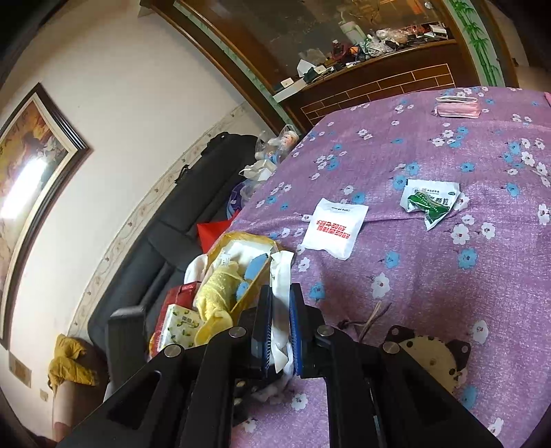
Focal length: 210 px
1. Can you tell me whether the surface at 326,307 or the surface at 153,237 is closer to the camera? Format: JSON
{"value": "surface at 326,307"}
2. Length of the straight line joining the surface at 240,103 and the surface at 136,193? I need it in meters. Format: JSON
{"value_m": 1.095}
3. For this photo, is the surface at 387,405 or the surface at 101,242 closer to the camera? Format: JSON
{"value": "surface at 387,405"}
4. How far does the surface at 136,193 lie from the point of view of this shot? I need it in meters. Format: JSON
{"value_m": 1.166}
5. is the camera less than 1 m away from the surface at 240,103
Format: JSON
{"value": false}
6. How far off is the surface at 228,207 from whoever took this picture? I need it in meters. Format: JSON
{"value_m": 1.223}
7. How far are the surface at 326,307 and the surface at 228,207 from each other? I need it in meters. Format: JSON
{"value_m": 1.099}
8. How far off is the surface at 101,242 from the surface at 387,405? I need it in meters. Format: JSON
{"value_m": 1.556}
